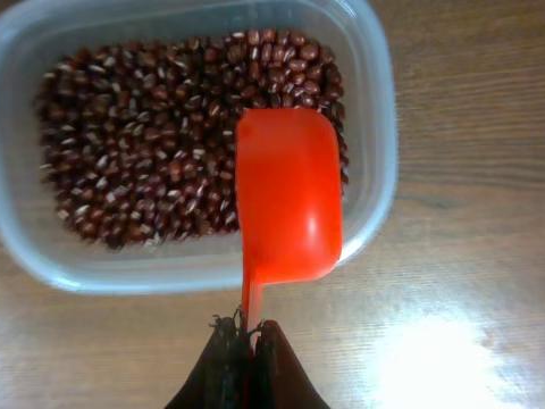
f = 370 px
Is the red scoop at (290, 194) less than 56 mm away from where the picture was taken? No
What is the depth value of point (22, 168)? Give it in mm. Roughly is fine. Estimated at 150 mm.
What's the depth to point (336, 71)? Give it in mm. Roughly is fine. Its depth is about 160 mm.
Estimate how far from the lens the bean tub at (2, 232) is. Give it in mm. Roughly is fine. It's 141 mm away.
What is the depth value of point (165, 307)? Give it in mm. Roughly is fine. About 224 mm.
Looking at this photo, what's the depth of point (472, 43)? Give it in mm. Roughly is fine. 204 mm.
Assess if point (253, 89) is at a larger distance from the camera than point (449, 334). No
